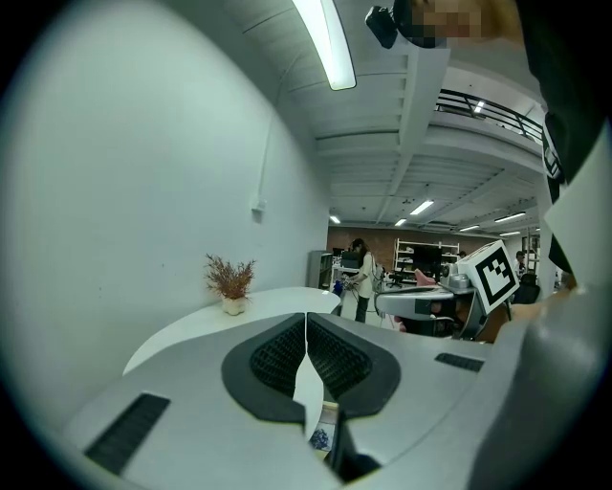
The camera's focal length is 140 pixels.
Say how far point <280, 149> is from point <199, 187>. Report lengths in millimeters. No need to be exact. Number only. Answer: 810
What's the length of the vector from point <178, 236> to point <278, 114>, in millimeters? No need to be exact. Number only. Answer: 1219
Depth to point <280, 149>, please. Report lengths in millimeters. No need to be exact. Number only. Answer: 1096
What distance is point <298, 294> from the camera at, in millimeters? No need to be exact. Number only. Answer: 1006
camera to point <278, 114> distance pls
Report lengths in millimeters. No need to be exact. Number only. Answer: 990
Need depth of point <401, 173> from the camera. Report lengths in millimeters. No need to be exact. Number only. Answer: 2140
Compute the depth of point <199, 187> in camera coordinates. Report lengths in millimeters. No need to be exact. Number only. Answer: 549
Point <178, 236> — depth, in millimeters? No need to be exact. Number only. Answer: 487
